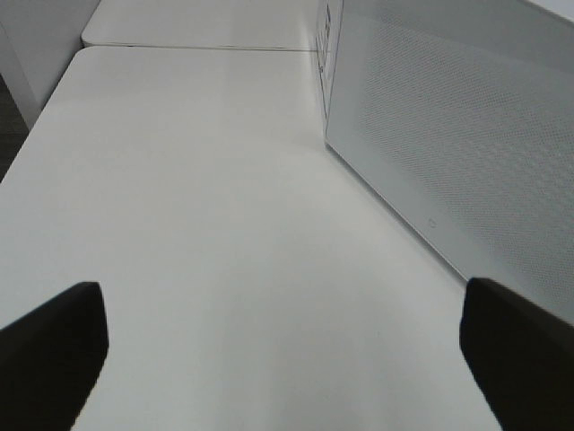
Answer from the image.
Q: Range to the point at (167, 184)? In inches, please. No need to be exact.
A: approximately 17 in
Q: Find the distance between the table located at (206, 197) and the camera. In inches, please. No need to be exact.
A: approximately 17 in
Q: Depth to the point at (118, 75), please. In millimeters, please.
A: approximately 557 mm
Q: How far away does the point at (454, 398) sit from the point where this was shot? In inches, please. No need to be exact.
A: approximately 12 in
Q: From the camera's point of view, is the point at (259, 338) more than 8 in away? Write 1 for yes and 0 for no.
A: 1
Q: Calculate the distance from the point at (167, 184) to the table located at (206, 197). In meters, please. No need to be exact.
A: approximately 0.04 m
